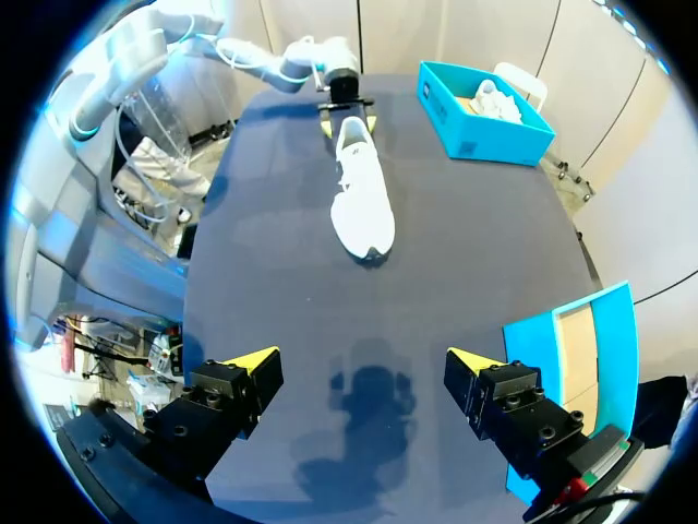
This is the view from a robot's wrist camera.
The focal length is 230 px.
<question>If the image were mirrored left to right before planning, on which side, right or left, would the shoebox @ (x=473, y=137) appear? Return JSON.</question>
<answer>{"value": "left"}</answer>
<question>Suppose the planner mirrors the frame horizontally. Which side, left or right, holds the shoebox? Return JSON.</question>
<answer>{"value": "left"}</answer>
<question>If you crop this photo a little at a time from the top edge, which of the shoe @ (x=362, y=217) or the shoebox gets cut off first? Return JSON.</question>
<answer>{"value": "the shoebox"}</answer>
